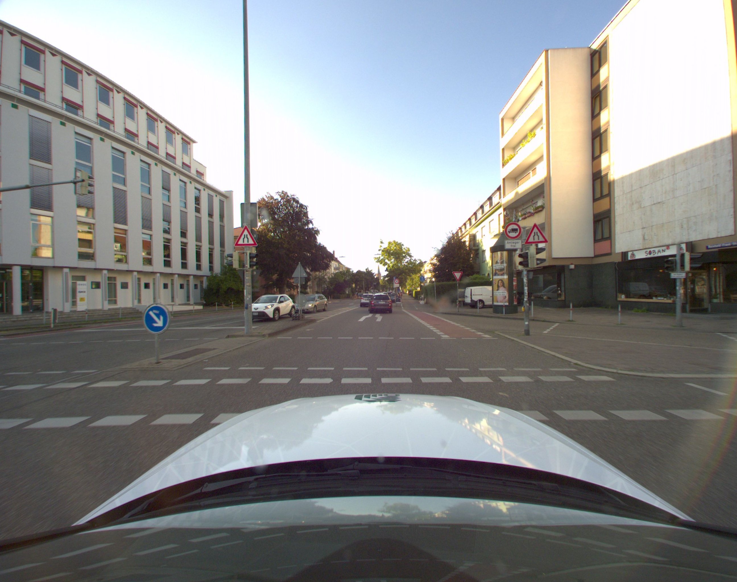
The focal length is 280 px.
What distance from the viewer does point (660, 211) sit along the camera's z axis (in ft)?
47.9

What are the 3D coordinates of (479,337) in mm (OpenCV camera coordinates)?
(3624, 1643, 9474)

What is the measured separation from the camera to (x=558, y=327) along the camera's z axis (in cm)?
1222

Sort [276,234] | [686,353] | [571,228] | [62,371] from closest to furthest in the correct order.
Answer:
[62,371] → [686,353] → [571,228] → [276,234]

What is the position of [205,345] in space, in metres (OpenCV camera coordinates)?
(-5.16, 1.70, 8.45)

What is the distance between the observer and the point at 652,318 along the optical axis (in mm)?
13676

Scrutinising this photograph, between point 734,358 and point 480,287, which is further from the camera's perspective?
point 480,287

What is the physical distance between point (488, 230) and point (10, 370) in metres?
35.6

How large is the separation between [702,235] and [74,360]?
2372 cm

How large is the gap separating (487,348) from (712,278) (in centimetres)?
1565

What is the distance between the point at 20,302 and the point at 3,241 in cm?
427

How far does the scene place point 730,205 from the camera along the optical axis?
1173cm

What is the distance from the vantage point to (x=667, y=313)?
565 inches

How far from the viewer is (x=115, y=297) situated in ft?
86.0

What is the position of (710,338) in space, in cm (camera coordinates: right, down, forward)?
(1083, 157, 887)

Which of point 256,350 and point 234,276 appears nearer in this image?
point 256,350

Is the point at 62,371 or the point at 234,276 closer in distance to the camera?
the point at 62,371

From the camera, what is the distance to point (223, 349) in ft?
24.8

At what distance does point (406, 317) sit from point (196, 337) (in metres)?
11.2

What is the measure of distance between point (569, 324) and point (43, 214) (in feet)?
118

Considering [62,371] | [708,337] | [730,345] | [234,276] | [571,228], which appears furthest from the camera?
[234,276]

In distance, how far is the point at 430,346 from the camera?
7.88 meters

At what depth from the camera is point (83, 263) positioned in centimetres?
2297
